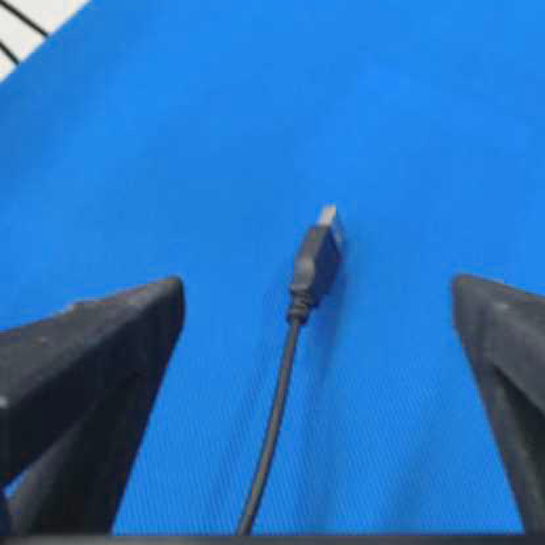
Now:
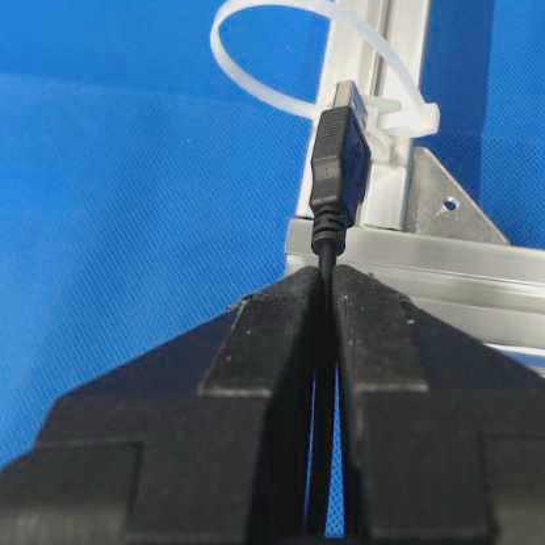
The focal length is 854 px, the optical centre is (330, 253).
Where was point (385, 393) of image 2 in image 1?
on the gripper
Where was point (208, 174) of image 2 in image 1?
out of view
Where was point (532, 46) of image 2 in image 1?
out of view
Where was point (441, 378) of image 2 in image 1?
on the gripper
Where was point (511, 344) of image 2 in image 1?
out of view
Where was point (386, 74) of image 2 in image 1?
out of view
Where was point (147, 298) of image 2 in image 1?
out of view
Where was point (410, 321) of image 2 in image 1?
on the gripper
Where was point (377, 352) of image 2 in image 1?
on the gripper
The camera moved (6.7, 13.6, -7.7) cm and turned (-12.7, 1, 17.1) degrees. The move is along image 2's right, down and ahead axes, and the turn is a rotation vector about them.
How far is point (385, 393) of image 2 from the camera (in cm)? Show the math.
Same point in image 1: it moves with the camera, so can't triangulate
Depth ≈ 8.5 cm
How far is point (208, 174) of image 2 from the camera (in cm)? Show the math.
Same point in image 1: out of view, so can't triangulate
Depth ≈ 27.5 cm
